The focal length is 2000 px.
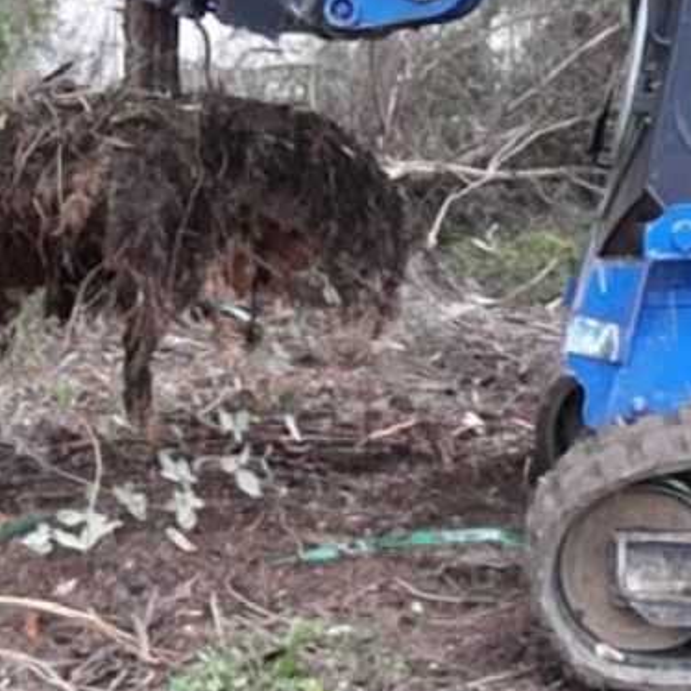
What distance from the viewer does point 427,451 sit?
672 cm

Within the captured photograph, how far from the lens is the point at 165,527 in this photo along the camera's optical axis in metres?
5.76

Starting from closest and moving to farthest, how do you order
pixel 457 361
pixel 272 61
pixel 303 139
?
pixel 303 139, pixel 457 361, pixel 272 61

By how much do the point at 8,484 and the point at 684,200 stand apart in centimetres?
245

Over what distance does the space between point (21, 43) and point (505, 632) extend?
5.39 m

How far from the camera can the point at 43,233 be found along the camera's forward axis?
5.53m

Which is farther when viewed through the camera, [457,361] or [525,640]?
[457,361]

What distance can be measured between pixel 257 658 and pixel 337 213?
1.51m

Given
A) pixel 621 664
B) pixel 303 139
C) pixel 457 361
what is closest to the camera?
pixel 621 664

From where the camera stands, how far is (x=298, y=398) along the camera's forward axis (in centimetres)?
738

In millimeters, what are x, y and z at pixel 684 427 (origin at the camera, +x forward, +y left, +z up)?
(4650, -775, -186)

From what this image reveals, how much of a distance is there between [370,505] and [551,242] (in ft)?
13.4

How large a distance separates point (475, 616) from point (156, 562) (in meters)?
0.91

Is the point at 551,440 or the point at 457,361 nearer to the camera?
the point at 551,440

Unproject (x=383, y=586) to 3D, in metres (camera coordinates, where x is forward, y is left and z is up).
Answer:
(5.34, -0.10, -0.63)

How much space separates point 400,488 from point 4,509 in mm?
1217

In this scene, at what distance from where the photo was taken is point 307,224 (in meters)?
5.74

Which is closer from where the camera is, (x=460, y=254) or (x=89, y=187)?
(x=89, y=187)

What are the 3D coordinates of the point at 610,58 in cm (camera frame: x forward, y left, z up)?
(1091, -145, 157)

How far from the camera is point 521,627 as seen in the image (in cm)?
504

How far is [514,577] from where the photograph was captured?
547 centimetres

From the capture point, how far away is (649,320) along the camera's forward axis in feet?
15.7

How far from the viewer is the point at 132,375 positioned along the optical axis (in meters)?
6.08
